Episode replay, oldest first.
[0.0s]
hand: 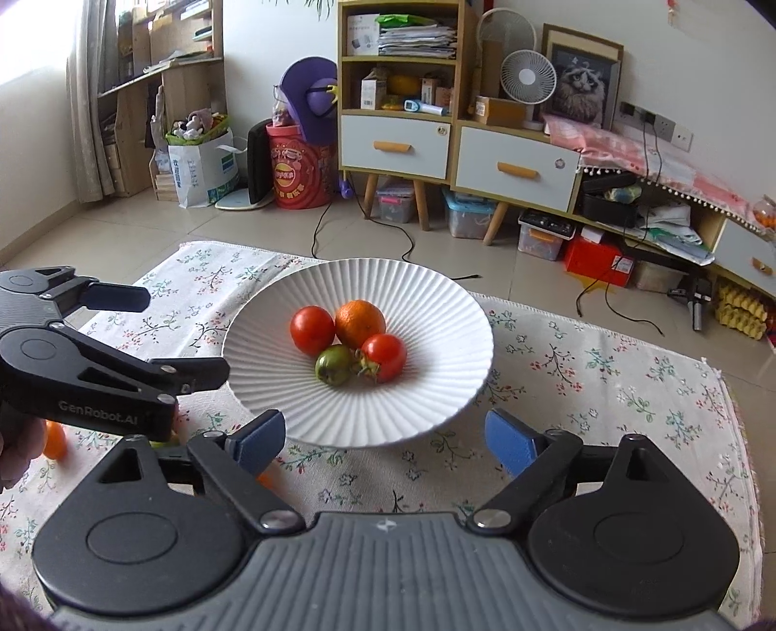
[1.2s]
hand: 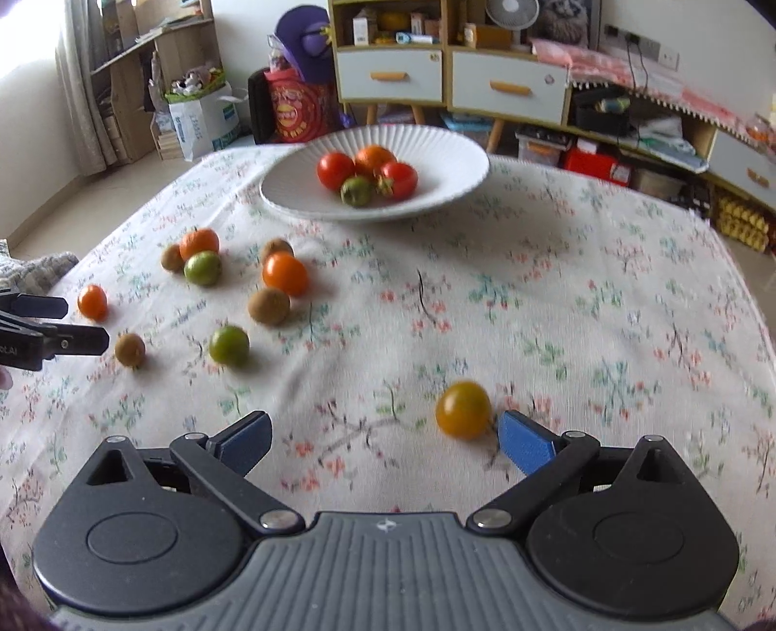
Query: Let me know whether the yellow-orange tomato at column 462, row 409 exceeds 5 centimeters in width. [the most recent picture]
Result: Nope.
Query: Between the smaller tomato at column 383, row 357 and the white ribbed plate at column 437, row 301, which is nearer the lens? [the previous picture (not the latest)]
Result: The smaller tomato.
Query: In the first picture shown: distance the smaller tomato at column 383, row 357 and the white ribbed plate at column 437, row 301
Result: 8.4 centimeters.
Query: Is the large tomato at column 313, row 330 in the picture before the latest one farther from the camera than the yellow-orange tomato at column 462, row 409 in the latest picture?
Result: Yep.
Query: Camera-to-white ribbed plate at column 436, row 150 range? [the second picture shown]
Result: 34.1 centimeters.
